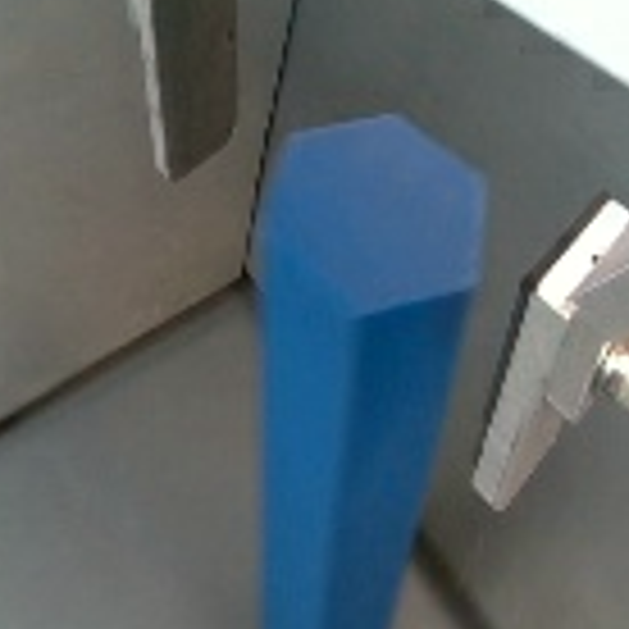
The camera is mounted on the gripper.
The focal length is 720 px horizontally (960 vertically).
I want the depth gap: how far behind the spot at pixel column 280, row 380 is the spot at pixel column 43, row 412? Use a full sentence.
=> The spot at pixel column 43, row 412 sits deeper in the scene than the spot at pixel column 280, row 380, by 136 millimetres.
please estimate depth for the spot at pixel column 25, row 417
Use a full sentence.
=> In this image, the depth of the spot at pixel column 25, row 417 is roughly 304 millimetres.
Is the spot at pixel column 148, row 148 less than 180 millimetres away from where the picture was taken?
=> No.
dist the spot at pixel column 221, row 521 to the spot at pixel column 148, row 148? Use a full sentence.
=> The Euclidean distance from the spot at pixel column 221, row 521 to the spot at pixel column 148, row 148 measures 130 millimetres.
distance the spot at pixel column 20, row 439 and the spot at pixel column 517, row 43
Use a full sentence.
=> In the real scene, the spot at pixel column 20, row 439 and the spot at pixel column 517, row 43 are separated by 236 millimetres, point to point.
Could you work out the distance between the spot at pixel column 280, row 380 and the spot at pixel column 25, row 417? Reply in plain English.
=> Straight-line distance, the spot at pixel column 280, row 380 to the spot at pixel column 25, row 417: 180 millimetres.
